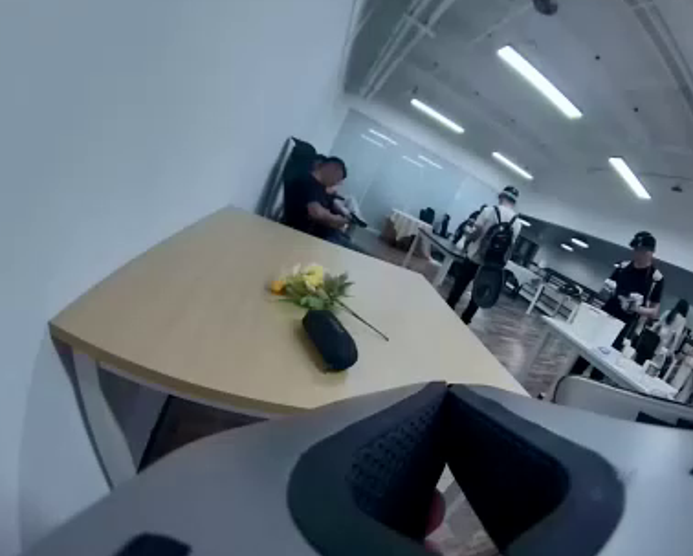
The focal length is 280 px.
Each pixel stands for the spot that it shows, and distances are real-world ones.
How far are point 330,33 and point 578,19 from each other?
246.2 centimetres

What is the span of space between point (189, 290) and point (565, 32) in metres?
3.73

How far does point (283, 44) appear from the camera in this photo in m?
0.89

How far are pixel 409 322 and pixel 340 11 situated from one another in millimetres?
1754

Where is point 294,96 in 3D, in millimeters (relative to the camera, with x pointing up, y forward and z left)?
(1061, 1523, 373)

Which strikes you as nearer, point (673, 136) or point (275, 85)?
point (275, 85)

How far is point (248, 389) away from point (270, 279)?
15.10 inches

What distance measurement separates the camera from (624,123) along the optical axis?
2.14m

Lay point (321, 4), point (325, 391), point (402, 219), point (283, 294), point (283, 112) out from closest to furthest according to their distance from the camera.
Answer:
point (325, 391)
point (283, 294)
point (321, 4)
point (283, 112)
point (402, 219)

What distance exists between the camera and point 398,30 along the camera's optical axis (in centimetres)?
223.4

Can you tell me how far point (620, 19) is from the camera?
38.85 inches

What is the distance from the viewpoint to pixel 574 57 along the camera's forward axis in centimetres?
183.6

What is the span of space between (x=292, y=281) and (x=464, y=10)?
3.86 meters

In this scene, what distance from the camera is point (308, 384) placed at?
48.0 cm

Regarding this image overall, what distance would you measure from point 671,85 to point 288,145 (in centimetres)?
378.0

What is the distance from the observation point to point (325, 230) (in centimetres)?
205.3

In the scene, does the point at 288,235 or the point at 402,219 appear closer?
the point at 288,235

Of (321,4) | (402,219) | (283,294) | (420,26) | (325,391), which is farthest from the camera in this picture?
(402,219)

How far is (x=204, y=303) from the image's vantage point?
22.55 inches

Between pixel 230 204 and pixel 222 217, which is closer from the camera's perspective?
pixel 222 217

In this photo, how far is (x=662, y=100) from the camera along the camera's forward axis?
132.0 cm

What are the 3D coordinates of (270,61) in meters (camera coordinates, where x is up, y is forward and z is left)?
(0.766, 0.882, 0.332)

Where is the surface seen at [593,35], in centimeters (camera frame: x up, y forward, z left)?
(245.9, 138.7, -224.5)
